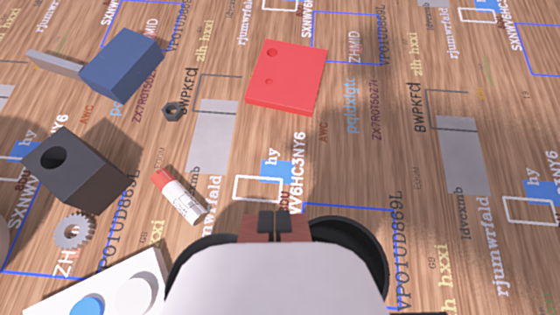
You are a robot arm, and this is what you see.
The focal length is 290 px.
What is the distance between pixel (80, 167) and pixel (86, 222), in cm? 6.0
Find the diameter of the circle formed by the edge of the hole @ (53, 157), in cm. 2.3
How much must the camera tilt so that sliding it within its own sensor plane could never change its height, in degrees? 24
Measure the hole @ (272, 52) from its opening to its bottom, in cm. 0.9
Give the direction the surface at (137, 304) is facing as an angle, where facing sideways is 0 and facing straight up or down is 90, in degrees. 90
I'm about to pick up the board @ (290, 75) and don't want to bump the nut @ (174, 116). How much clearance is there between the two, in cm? 7.1
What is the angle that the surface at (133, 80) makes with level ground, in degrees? 90
